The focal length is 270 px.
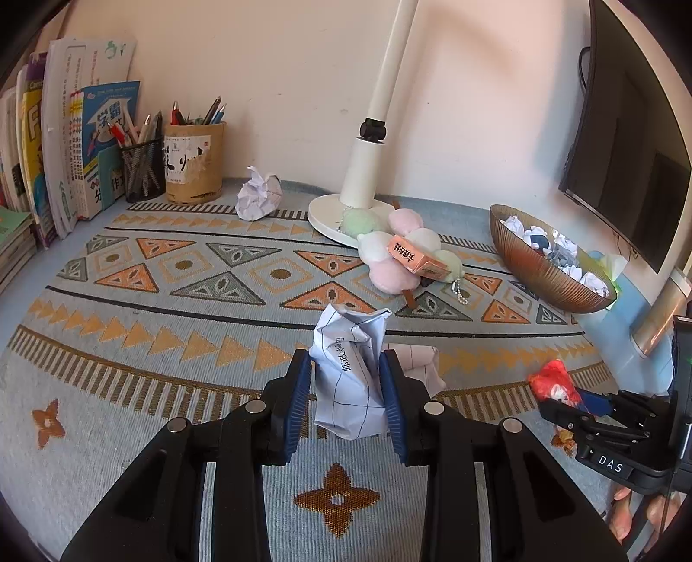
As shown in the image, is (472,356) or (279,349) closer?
(279,349)

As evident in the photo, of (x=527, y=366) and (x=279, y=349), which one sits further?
(x=527, y=366)

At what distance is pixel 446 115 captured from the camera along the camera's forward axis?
1.152 feet

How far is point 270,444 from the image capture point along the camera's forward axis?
6.5cm

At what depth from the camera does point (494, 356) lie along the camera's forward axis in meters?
0.21

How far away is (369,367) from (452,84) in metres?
0.45

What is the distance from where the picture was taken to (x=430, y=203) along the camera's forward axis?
451 mm

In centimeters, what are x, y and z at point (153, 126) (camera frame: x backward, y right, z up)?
(-26.9, -28.6, 24.5)

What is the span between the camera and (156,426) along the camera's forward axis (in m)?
0.11

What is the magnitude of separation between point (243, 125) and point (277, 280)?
0.29 m

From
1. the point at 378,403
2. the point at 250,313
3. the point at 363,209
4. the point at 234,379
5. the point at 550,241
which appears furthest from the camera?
the point at 550,241

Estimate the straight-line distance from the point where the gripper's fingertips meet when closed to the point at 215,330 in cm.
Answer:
10.7

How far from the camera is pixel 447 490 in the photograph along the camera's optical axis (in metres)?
0.04

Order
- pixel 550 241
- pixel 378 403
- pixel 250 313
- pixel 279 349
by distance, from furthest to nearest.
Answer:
pixel 550 241, pixel 250 313, pixel 279 349, pixel 378 403

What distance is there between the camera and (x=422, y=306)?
0.25 m

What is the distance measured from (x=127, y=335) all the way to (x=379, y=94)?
1.239ft

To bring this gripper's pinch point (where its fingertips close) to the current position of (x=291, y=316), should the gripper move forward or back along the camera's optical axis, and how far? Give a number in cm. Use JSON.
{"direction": "forward", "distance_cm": 7.7}

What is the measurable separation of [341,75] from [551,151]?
0.44 meters

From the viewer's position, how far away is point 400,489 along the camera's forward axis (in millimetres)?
115

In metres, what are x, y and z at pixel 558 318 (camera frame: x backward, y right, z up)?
(-0.289, 0.310, -0.042)

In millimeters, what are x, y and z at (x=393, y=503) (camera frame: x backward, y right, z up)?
(-108, 28, -117)

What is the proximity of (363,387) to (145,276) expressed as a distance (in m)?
0.23

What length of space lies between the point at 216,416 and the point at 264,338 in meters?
0.07

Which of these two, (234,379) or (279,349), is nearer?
(234,379)

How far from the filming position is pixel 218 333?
17.7 centimetres

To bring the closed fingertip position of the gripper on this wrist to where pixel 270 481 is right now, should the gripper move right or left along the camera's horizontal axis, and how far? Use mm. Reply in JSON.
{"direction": "left", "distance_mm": 37}

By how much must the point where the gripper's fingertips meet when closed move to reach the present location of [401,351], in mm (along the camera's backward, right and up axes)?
(-4, 31, 2)
